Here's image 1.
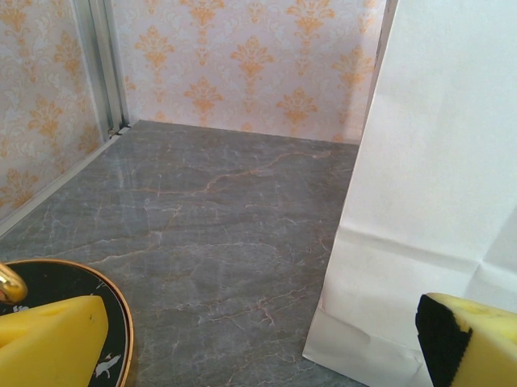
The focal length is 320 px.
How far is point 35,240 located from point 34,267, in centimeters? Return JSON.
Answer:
{"result_cm": 6.1}
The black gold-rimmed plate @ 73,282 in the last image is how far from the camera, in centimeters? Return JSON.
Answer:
{"result_cm": 20.6}
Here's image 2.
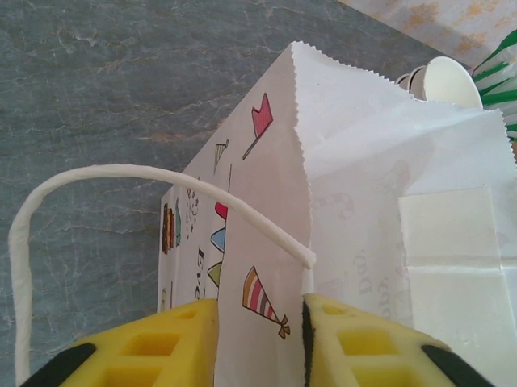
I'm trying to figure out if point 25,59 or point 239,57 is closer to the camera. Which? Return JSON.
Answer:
{"result": "point 25,59"}
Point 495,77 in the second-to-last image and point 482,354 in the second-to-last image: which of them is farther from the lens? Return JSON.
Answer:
{"result": "point 495,77 in the second-to-last image"}
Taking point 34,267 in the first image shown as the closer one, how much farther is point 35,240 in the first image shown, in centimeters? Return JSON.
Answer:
{"result_cm": 4.9}
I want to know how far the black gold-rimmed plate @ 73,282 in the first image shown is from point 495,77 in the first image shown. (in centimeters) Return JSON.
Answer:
{"result_cm": 23.8}
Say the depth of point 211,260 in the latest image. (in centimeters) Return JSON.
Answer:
{"result_cm": 15.1}
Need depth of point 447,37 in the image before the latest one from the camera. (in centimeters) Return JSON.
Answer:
{"result_cm": 8.9}
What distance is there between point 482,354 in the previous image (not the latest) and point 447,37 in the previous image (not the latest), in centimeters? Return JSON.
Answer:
{"result_cm": 8.2}
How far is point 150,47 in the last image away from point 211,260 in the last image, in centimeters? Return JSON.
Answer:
{"result_cm": 31.3}
